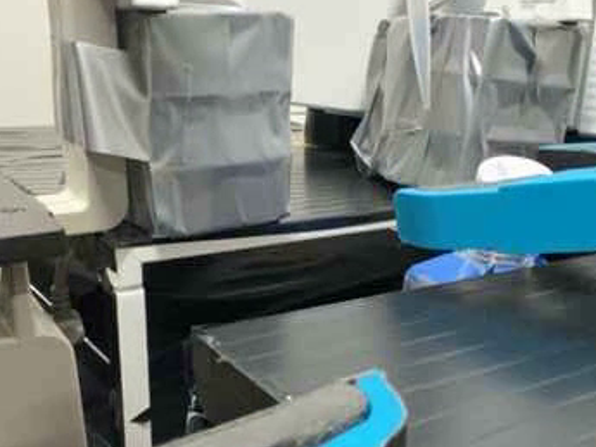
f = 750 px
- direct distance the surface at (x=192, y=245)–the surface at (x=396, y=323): 14.9 centimetres
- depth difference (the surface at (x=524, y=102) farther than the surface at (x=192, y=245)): 8.2 centimetres
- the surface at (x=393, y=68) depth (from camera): 54.0 centimetres
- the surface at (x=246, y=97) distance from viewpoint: 39.4 centimetres
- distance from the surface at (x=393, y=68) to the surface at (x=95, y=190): 24.9 centimetres
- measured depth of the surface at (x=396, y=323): 28.1 centimetres
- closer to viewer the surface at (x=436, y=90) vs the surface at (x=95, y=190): The surface at (x=95, y=190)
